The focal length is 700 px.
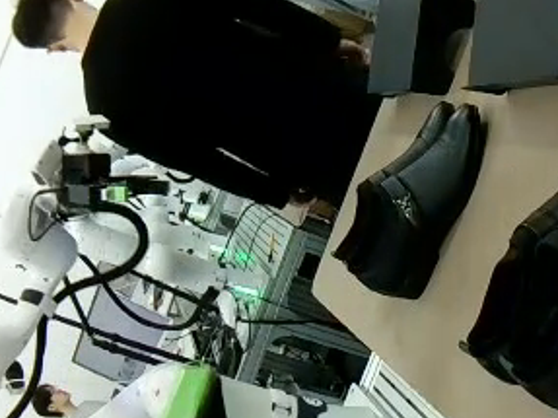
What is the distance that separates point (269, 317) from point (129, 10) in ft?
3.770

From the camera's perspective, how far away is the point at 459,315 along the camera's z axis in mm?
780

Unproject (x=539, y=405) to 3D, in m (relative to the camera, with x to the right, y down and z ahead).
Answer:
(0.231, 0.181, 0.590)

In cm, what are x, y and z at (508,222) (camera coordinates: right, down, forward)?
(25.2, 1.6, 74.9)

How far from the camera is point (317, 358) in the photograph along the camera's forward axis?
2811 millimetres

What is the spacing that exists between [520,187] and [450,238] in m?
0.145

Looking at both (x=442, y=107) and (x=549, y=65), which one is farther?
(x=442, y=107)

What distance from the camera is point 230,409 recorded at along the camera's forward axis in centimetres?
109.3

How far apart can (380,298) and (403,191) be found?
0.660 feet

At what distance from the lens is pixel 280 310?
2.232 m

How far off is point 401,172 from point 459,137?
88 mm

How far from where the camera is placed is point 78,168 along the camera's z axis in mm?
1121

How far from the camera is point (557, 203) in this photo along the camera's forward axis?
557 millimetres

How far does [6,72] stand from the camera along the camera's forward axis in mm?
5437

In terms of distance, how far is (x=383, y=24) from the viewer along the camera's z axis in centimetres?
114.7

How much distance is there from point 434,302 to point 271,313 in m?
1.406

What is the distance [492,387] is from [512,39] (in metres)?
0.376

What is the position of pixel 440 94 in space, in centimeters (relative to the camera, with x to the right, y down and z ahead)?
(24.6, -17.7, 105.6)

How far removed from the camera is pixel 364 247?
0.916 metres
